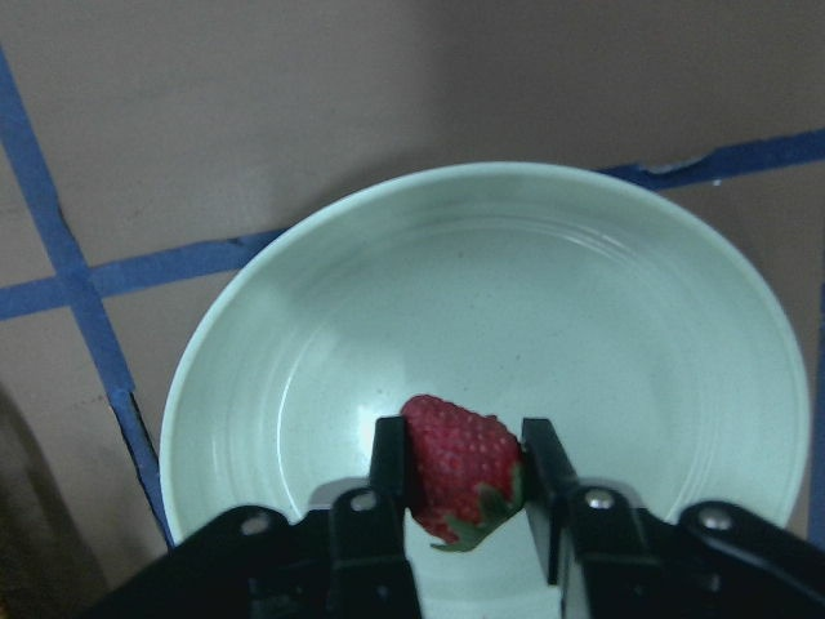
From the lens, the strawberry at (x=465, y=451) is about 14.1 centimeters away.
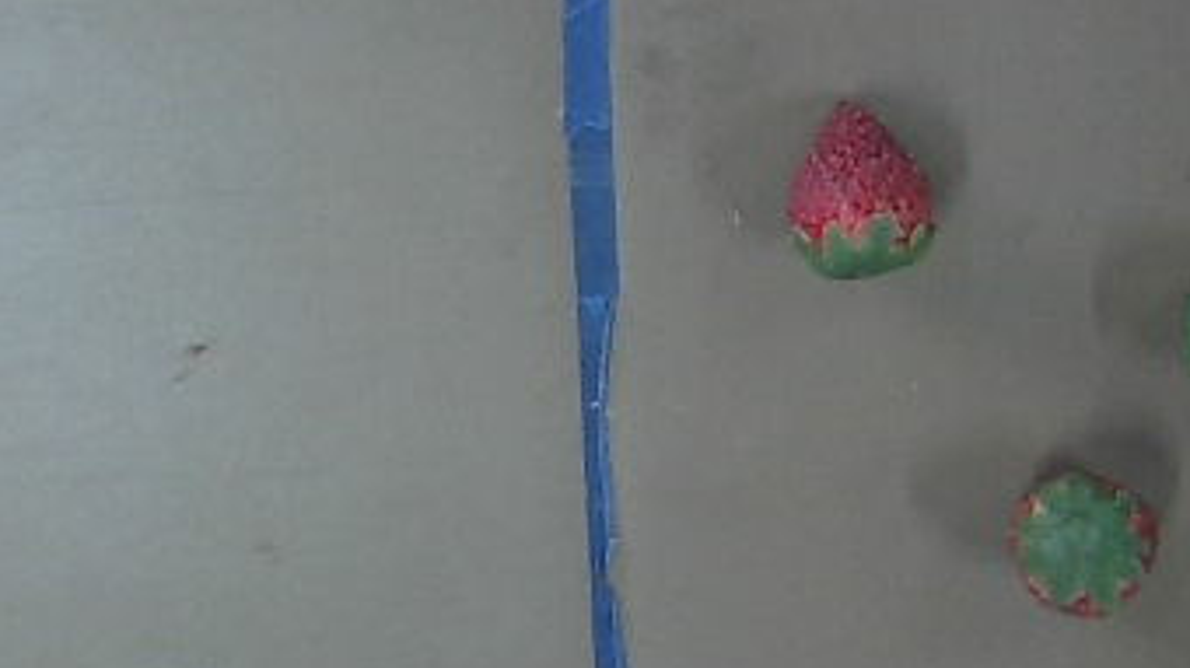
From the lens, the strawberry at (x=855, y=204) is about 33.5 centimeters away.
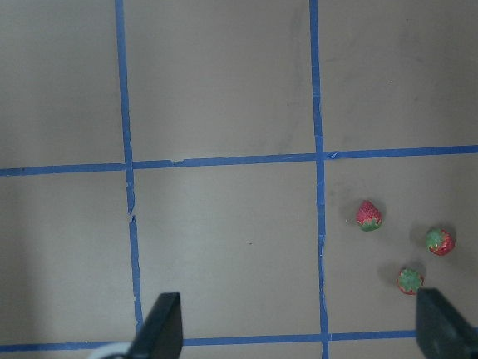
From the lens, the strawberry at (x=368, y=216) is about 46.8 centimeters away.
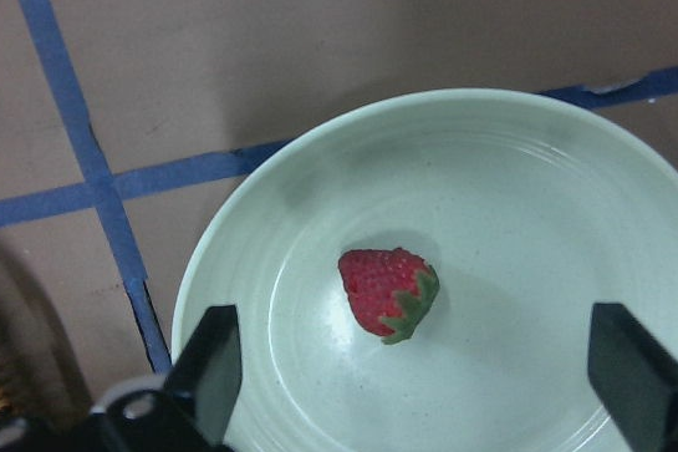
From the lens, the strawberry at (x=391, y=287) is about 19.1 centimeters away.
